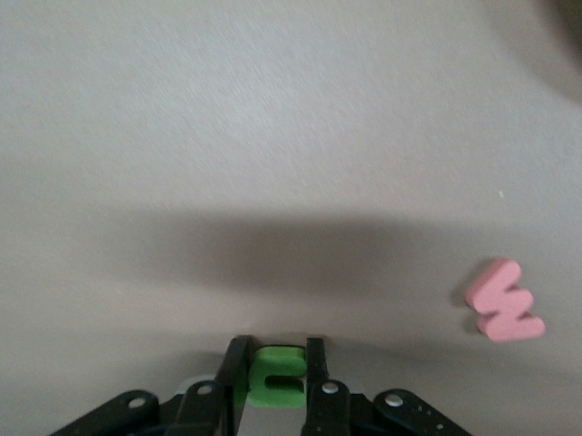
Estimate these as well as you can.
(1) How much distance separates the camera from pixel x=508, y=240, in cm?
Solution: From the viewpoint of this photo, pixel x=508, y=240 is 15.6 cm away.
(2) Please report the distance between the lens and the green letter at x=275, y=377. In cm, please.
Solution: Looking through the camera, the green letter at x=275, y=377 is about 15.4 cm away.
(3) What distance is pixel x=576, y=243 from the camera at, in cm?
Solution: From where the picture was taken, pixel x=576, y=243 is about 15.6 cm away.
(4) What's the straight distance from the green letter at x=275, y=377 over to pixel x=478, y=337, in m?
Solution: The green letter at x=275, y=377 and pixel x=478, y=337 sit about 0.091 m from each other.
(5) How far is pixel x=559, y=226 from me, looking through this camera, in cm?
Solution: Measured from the camera, pixel x=559, y=226 is 15.5 cm away.
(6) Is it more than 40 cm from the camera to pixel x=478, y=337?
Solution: No
